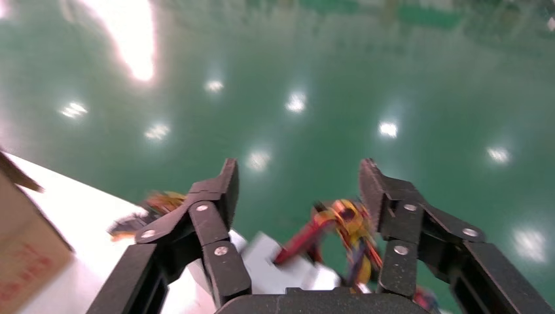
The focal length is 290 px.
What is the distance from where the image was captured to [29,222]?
39.3 cm

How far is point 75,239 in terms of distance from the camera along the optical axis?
1.641 ft

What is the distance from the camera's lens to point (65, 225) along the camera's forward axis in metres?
0.516

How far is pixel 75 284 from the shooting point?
1.480 ft

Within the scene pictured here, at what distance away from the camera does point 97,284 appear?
45.2 cm

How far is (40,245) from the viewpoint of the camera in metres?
0.415

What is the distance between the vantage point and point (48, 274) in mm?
440
